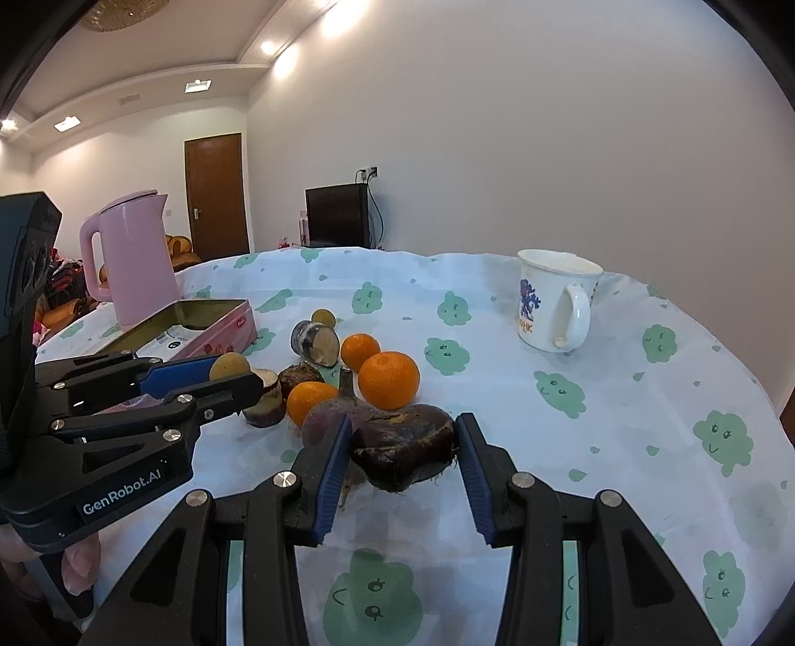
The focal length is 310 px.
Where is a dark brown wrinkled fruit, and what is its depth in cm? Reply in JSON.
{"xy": [404, 447], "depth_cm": 9.9}
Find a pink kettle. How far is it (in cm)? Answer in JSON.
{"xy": [142, 281], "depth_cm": 35.7}
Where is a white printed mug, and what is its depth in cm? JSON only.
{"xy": [559, 281], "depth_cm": 26.4}
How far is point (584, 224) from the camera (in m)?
0.98
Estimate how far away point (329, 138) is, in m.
1.91
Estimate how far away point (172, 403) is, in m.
0.10
